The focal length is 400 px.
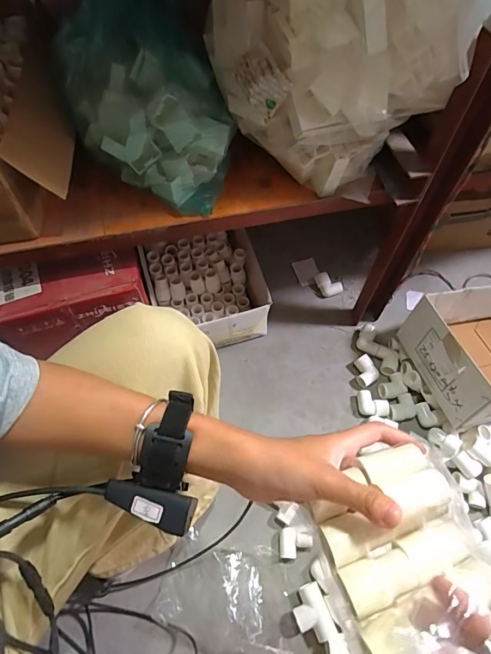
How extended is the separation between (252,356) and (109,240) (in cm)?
40.1

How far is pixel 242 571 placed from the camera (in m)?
0.649

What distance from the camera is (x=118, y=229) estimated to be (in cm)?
54.0

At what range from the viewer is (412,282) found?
0.931m

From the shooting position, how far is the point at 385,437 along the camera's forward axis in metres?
0.332

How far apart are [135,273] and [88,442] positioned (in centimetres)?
33.7

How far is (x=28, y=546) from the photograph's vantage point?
1.159ft

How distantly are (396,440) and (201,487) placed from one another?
1.125ft

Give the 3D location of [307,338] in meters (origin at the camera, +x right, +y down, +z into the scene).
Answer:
(0.134, 0.025, 0.865)

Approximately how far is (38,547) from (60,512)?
4.2 cm

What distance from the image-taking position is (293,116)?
1.546 feet

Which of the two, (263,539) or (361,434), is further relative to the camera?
(263,539)

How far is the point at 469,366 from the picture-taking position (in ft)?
2.119

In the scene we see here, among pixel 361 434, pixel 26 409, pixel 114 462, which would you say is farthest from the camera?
pixel 114 462

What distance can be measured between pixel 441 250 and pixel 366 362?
1.285ft

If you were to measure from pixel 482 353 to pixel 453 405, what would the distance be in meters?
0.201

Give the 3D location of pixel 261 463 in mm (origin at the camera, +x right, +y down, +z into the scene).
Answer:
(11, 101, 294)

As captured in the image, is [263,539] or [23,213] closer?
[23,213]

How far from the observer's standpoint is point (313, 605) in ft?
2.002

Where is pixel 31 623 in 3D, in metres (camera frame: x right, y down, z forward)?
(-0.198, 0.276, 0.371)

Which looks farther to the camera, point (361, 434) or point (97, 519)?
point (97, 519)

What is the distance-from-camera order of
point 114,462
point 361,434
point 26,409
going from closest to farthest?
point 26,409 < point 361,434 < point 114,462

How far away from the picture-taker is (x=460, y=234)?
0.931 m
